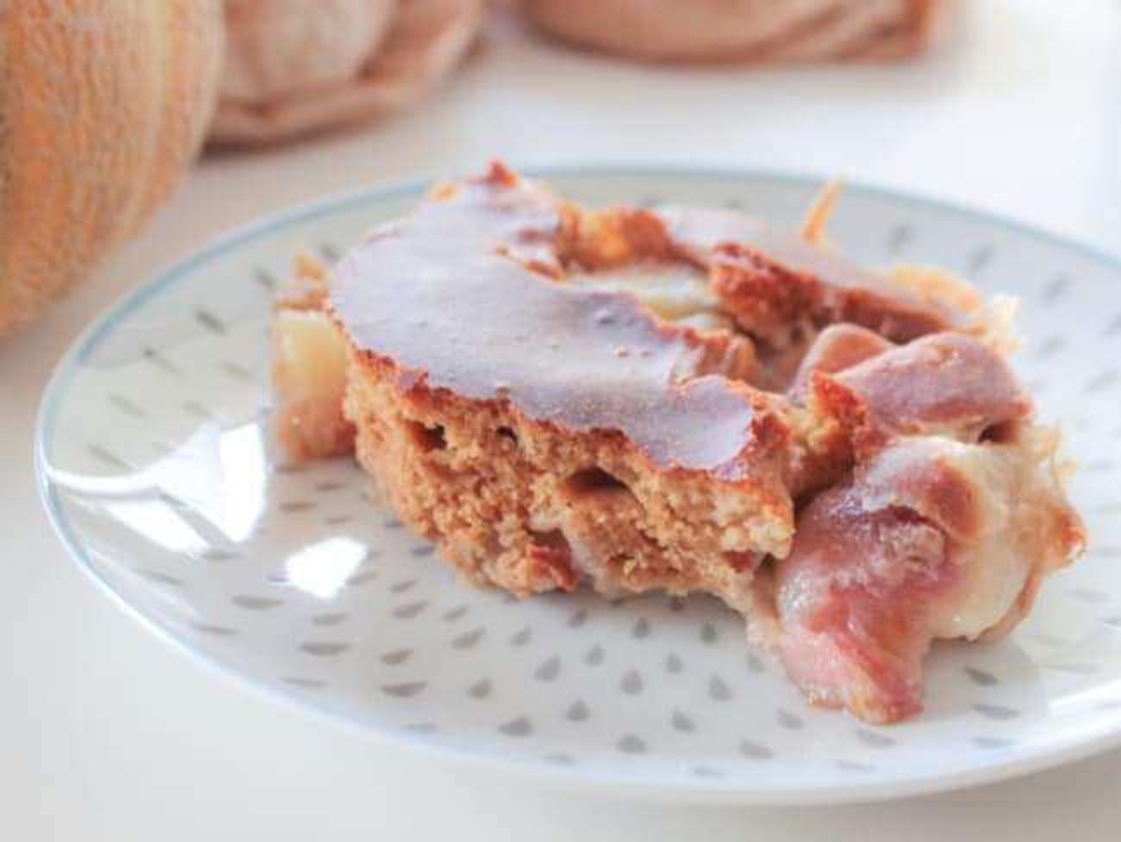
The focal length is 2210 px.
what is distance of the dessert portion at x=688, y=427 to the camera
32.2 centimeters
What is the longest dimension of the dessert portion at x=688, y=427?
12.5 centimeters
